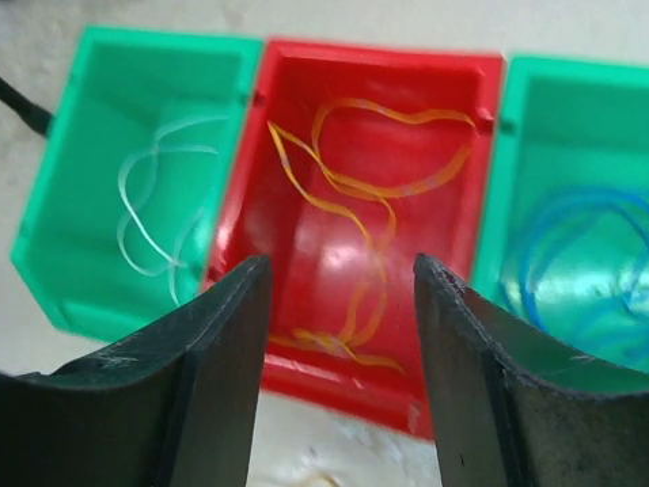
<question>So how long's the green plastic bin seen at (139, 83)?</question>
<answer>18.2 cm</answer>
